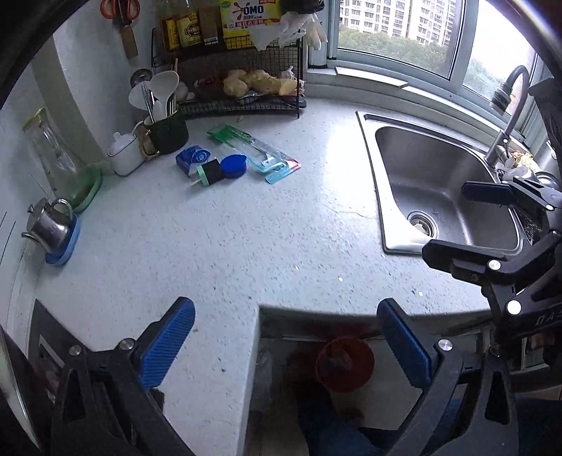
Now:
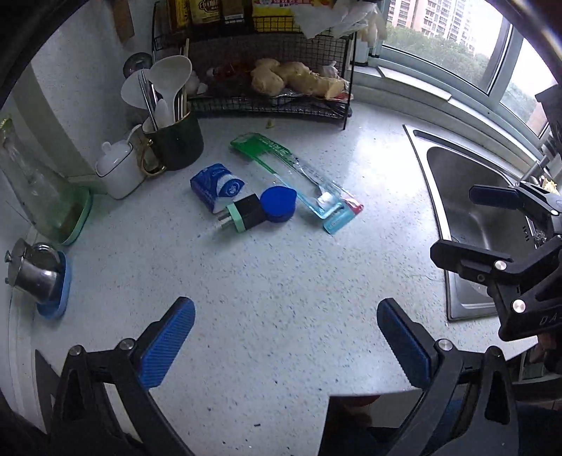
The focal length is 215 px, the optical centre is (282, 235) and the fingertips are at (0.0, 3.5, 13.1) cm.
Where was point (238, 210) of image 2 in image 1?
[203, 169]
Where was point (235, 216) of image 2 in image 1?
[201, 173]
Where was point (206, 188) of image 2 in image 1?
[185, 159]
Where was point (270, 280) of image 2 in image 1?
[221, 214]
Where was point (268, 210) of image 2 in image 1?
[225, 169]
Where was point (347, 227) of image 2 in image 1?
[285, 178]
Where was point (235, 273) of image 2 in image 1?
[197, 211]
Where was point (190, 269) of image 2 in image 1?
[168, 212]
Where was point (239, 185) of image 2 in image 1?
[206, 154]
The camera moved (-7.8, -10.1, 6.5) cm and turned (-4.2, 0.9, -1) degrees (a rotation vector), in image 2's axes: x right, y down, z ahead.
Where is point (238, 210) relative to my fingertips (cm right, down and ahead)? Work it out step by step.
In image 1: (203, 169)
Lens distortion: too large to triangulate
Estimated depth ≈ 24.3 cm
Right of the camera = (x − centre x) × depth / focal length = (238 − 282) × 24.3 / 215 = -5.0 cm
Down from the camera = (y − centre y) × depth / focal length = (210 − 235) × 24.3 / 215 = -2.8 cm
From the fingertips = (right, down, depth) − fingertips = (-5.0, -2.8, 24.3) − (0.0, 3.5, 13.1) = (-5.0, -6.3, 11.2) cm
Would closing now pinch that exact spot? no
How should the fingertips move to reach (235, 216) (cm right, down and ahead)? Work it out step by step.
In image 1: (201, 173)
Lens distortion: too large to triangulate
Estimated depth ≈ 23.9 cm
Right of the camera ≈ -5.4 cm
Down from the camera ≈ -2.1 cm
From the fingertips = (right, down, depth) − fingertips = (-5.4, -2.1, 23.9) − (0.0, 3.5, 13.1) = (-5.4, -5.6, 10.8) cm
Would closing now pinch that exact spot? no
